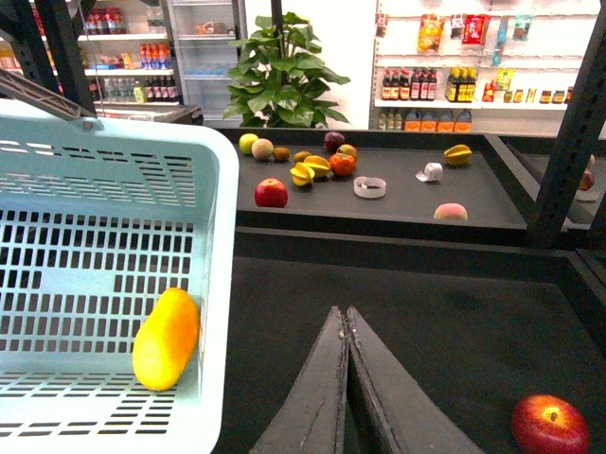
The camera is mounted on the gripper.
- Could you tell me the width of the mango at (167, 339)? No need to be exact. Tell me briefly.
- Close to 6 cm.
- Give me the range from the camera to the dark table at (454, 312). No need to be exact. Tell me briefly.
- It's roughly 71 cm from the lens.
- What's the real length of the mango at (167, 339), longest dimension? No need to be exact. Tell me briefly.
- Around 11 cm long.
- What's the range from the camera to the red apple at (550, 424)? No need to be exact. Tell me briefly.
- Roughly 45 cm from the viewpoint.
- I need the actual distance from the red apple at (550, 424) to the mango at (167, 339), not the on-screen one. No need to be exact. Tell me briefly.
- I get 46 cm.
